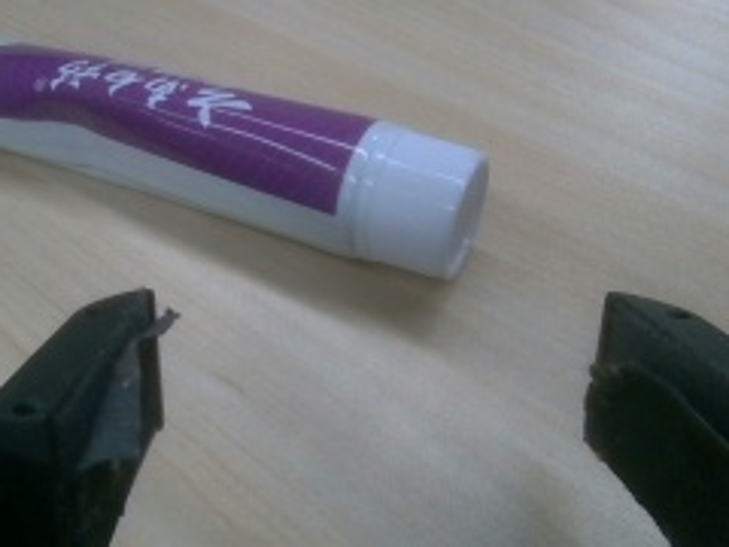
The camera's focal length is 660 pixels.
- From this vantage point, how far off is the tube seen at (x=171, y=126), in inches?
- 5.6 inches
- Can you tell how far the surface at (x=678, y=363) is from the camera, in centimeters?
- 8.0 centimeters
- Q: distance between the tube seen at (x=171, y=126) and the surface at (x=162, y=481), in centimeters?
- 7.5 centimeters
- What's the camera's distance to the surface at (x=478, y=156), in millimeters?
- 131 millimeters
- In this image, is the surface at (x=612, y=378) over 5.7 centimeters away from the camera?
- yes
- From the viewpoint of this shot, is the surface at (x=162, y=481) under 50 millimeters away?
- no
